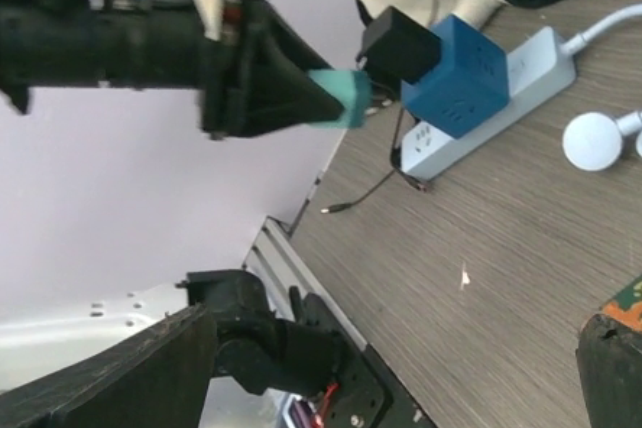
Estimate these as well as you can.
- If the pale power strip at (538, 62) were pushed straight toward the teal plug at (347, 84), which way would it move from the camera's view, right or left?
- Left.
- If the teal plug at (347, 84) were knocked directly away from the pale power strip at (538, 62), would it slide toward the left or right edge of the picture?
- Left.
